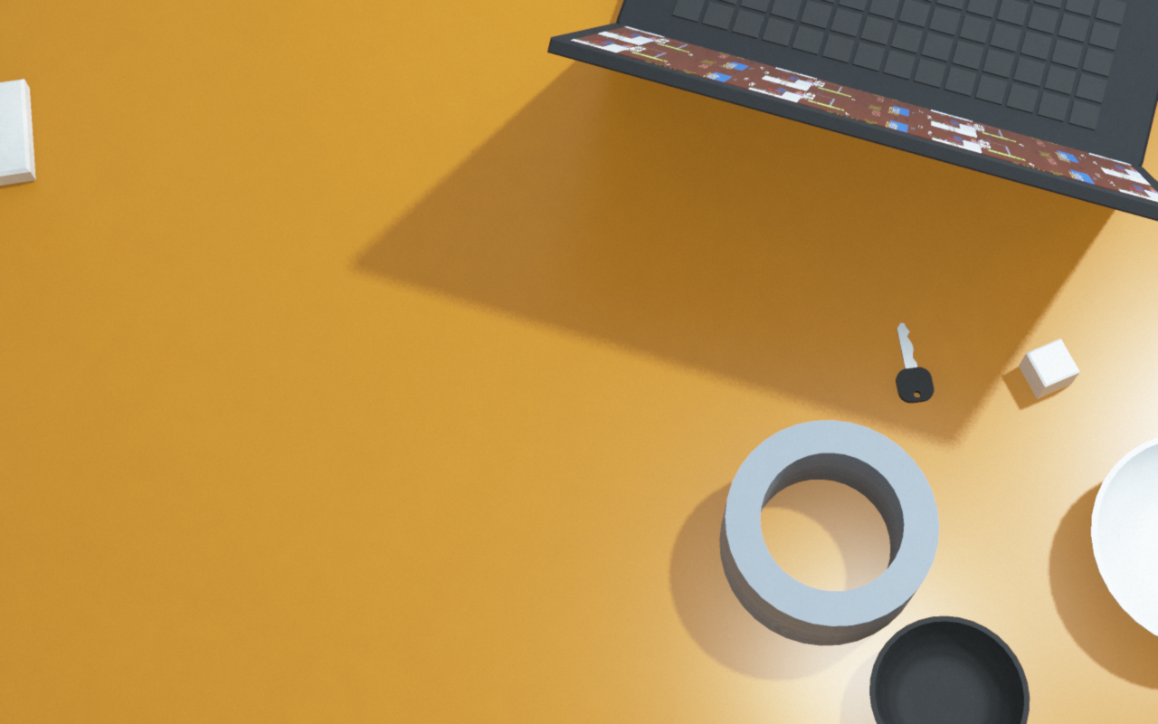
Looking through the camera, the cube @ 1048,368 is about one hundred two centimetres away.
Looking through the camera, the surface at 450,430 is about one hundred three centimetres away.
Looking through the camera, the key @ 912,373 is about one hundred four centimetres away.
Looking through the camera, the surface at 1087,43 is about one hundred eleven centimetres away.
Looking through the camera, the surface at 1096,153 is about one hundred eight centimetres away.
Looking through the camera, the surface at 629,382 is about one hundred four centimetres away.
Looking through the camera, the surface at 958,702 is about ninety-seven centimetres away.
